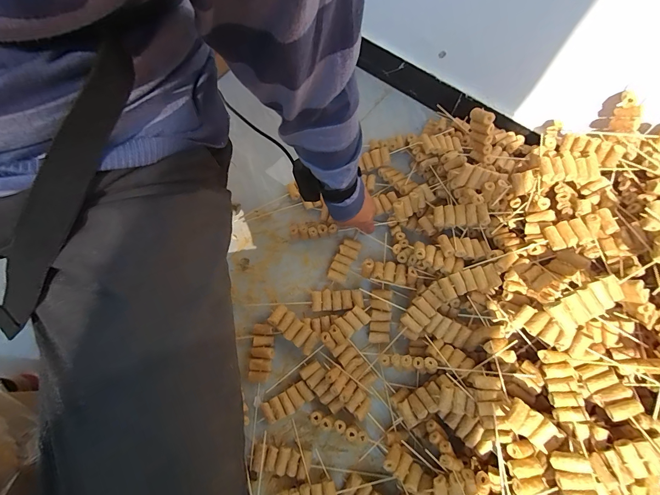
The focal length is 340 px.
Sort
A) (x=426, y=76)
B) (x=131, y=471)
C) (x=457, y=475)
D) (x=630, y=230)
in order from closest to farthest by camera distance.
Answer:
(x=131, y=471) → (x=457, y=475) → (x=630, y=230) → (x=426, y=76)

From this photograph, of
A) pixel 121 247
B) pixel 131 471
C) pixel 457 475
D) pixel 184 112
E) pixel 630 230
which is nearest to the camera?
pixel 131 471

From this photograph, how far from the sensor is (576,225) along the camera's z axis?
1.734 ft

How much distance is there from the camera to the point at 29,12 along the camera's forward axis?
0.15 meters

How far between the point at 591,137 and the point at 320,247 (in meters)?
0.51

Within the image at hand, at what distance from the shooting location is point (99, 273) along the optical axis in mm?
239

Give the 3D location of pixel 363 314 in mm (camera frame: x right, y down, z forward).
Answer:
(59, 120, 602)

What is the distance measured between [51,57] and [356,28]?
8.06 inches

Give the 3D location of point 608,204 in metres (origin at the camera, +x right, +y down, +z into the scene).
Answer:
(0.433, -0.066, 0.536)

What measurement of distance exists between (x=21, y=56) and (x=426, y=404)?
1.943 feet

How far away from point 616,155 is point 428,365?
0.46 m

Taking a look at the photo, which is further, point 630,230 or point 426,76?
point 426,76

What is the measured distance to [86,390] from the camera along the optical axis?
0.735ft

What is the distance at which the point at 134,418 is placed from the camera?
218 millimetres

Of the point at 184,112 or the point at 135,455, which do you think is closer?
the point at 135,455

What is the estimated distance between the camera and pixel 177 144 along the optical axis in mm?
282

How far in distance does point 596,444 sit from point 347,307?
38.8 centimetres

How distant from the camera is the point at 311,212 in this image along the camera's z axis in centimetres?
70.3

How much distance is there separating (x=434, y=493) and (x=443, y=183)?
0.52 metres

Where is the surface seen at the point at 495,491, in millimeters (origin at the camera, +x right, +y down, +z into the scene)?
(221, 328, 452)

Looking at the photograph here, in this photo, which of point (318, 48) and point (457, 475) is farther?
point (457, 475)

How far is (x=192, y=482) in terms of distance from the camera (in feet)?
0.70

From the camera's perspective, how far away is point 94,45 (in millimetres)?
206
